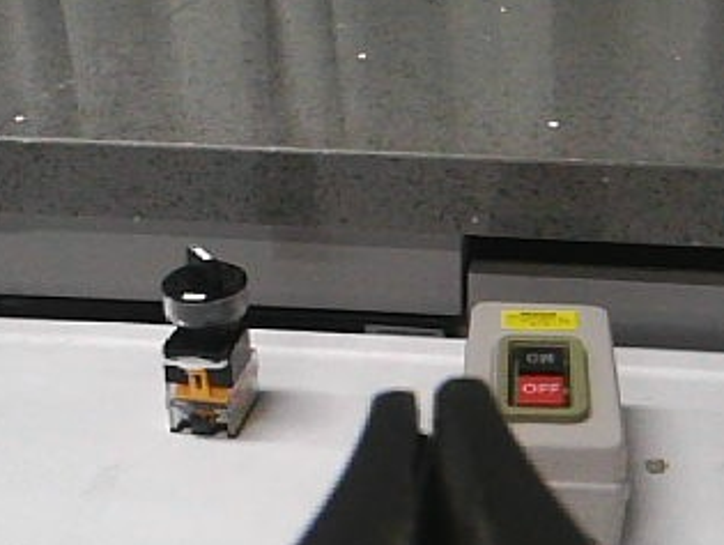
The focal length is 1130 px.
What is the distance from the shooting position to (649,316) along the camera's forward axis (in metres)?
0.535

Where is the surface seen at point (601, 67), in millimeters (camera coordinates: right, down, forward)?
(137, -117, 634)

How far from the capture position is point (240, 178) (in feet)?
1.723

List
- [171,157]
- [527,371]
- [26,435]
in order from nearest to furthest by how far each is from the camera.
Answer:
1. [527,371]
2. [26,435]
3. [171,157]

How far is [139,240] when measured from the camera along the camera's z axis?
55.9 centimetres

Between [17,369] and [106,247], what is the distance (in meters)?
0.071

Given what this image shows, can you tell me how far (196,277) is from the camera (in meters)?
0.462

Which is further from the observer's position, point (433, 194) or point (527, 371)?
point (433, 194)

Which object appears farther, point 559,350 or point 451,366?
point 451,366

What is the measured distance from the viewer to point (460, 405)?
0.108 m

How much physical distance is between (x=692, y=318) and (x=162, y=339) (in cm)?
25.3

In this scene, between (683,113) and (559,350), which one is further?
(683,113)

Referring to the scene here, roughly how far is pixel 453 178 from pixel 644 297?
109 millimetres

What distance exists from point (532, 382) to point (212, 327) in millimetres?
131

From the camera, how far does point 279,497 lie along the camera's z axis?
44.5 cm

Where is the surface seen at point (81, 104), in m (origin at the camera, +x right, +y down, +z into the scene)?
(-0.143, -0.086, 0.583)

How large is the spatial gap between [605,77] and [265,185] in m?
0.215

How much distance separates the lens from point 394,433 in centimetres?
10.1

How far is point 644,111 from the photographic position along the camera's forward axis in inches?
22.08

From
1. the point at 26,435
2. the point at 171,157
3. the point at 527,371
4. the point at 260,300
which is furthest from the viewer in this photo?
the point at 260,300

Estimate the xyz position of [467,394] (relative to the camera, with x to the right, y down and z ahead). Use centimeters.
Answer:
(1.0, 1.2, 11.1)

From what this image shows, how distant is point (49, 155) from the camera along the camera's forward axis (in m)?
0.535

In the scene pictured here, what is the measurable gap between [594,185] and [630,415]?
0.100m
